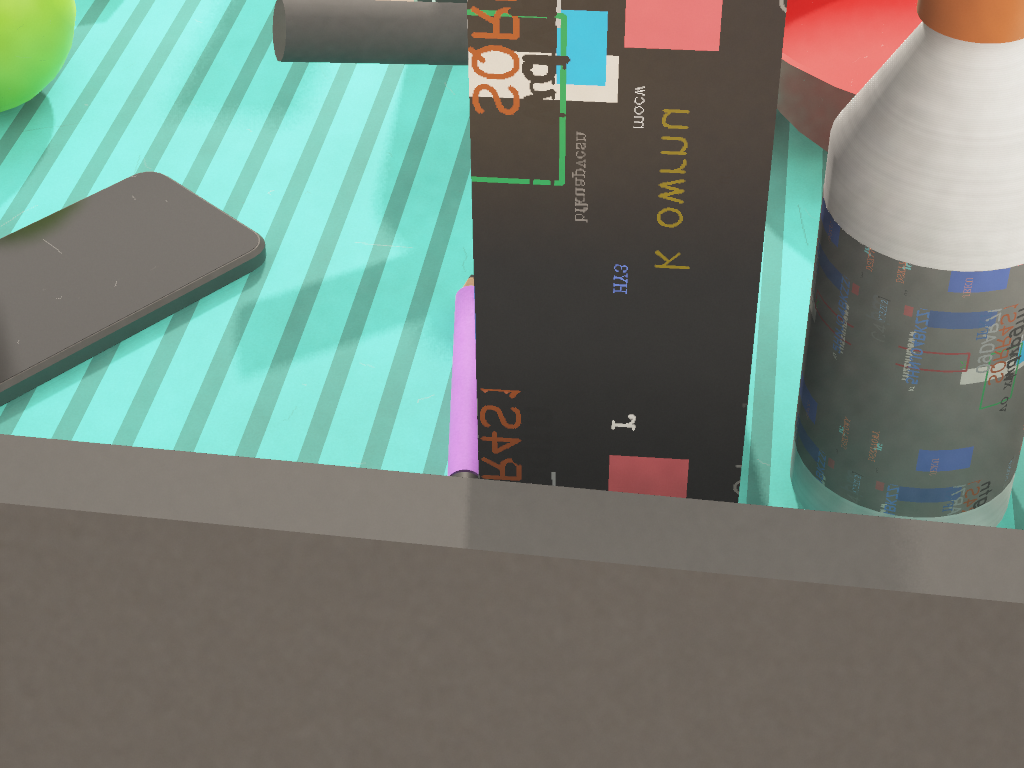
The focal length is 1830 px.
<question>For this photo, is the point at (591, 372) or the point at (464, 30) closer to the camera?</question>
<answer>It's the point at (591, 372).</answer>
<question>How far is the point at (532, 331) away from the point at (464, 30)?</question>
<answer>Approximately 26.4cm.</answer>
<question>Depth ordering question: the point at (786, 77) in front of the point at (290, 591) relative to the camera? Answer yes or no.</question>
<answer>no</answer>
